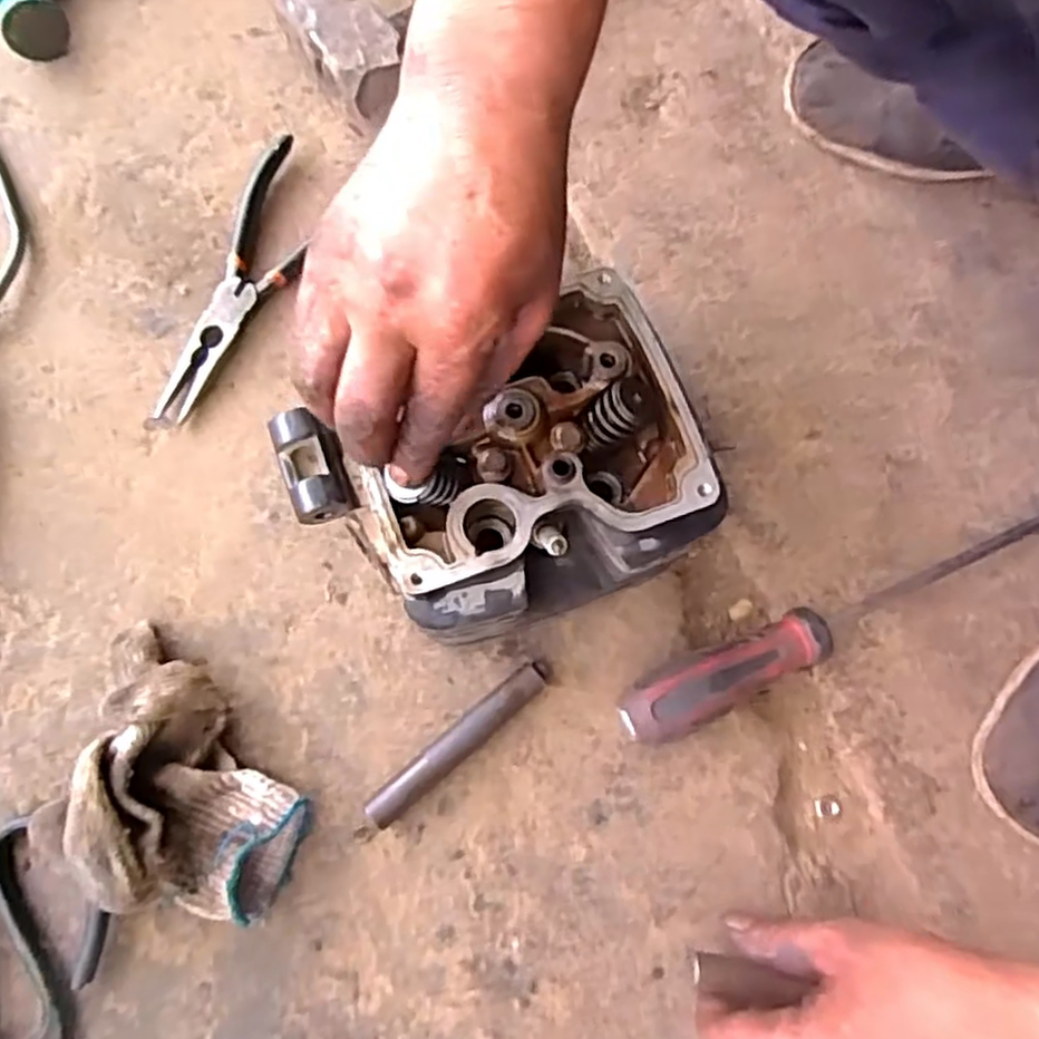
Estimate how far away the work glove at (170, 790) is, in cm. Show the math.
Endpoints: (142, 621), (142, 906)
Physical size ≈ 13.7 cm
Size in pixels = 906 − 621 = 285 px
Focal length ≈ 820 px
Depth = focal length × physical size ÷ size in pixels = 820 × 13.7 ÷ 285 = 39.4 cm
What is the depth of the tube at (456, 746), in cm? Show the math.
Endpoints: (368, 823), (546, 664)
Physical size ≈ 12.2 cm
Size in pixels = √((546 − 368)² + (823 − 664)²) = 239 px
Depth = focal length × physical size ÷ size in pixels = 820 × 12.2 ÷ 239 = 41.9 cm
